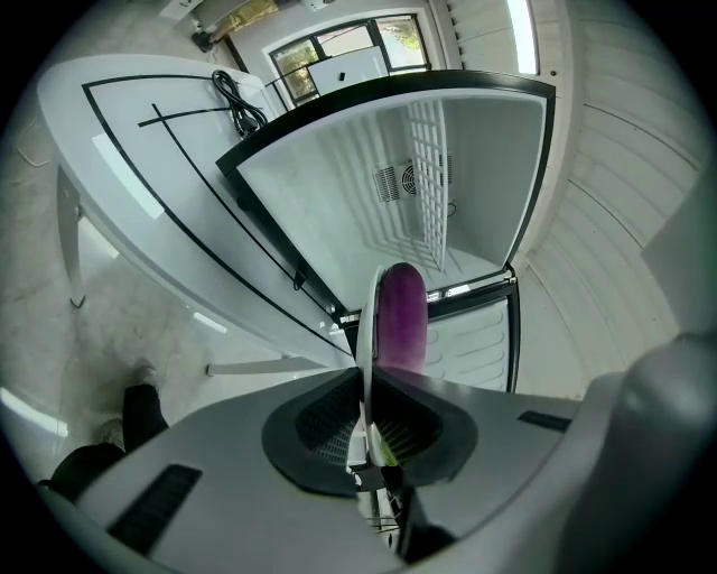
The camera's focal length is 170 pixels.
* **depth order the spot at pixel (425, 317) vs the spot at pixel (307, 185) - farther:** the spot at pixel (307, 185)
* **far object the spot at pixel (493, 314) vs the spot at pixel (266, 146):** the spot at pixel (493, 314)
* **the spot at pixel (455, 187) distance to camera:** 15.5 inches
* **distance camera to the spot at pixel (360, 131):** 11.3 inches
